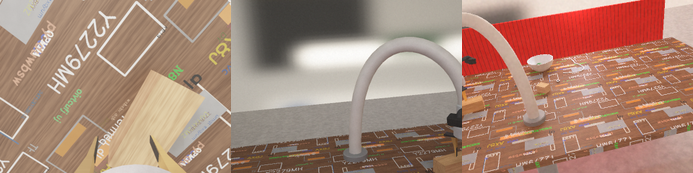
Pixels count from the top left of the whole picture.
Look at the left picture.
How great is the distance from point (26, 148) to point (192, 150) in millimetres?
247

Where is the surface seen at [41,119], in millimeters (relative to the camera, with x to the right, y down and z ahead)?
(-104, 47, 198)

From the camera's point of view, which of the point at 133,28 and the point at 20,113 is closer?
the point at 133,28

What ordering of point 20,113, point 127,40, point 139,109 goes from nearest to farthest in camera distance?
point 139,109 < point 127,40 < point 20,113

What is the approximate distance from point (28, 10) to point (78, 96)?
11.8cm

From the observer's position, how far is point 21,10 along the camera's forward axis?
166mm

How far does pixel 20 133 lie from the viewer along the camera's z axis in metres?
0.204

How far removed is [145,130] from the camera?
153 mm

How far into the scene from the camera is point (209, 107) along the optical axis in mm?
192

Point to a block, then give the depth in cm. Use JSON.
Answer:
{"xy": [152, 117], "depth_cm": 15.0}

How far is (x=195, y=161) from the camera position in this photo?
0.697 ft

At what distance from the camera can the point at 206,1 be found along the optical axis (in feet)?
0.531

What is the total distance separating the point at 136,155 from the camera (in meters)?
0.161

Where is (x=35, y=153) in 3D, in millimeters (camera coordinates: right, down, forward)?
(-120, 101, 212)

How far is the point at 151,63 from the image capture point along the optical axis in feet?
0.587

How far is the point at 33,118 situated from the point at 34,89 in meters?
0.043

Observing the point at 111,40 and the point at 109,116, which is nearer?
the point at 111,40

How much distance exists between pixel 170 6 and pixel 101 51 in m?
0.097
